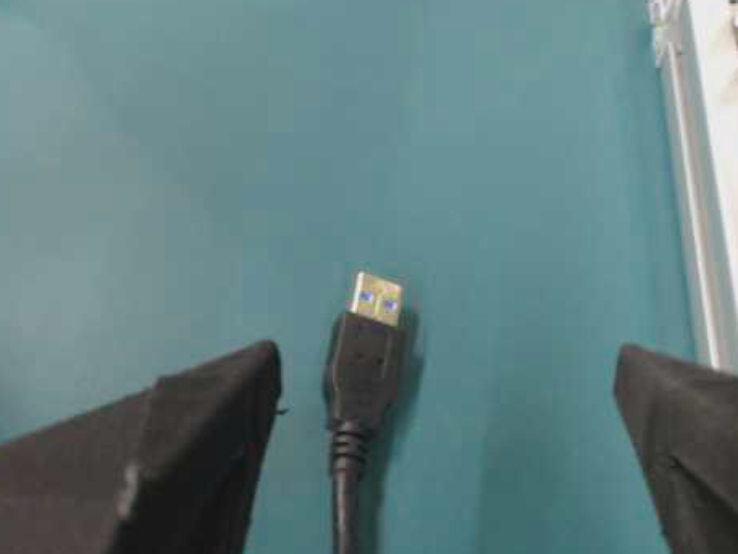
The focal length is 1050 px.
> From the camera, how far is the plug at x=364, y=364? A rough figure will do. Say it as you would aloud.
twenty-three centimetres
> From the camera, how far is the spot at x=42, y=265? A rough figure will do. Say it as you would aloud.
twenty-five centimetres
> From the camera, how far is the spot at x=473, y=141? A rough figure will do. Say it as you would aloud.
twenty-seven centimetres
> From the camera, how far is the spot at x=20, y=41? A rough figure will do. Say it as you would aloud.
twenty-eight centimetres
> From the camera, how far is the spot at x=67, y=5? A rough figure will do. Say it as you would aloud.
twenty-nine centimetres
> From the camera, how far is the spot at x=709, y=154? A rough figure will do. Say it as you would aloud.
twenty-four centimetres
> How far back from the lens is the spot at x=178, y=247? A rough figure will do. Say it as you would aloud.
twenty-five centimetres
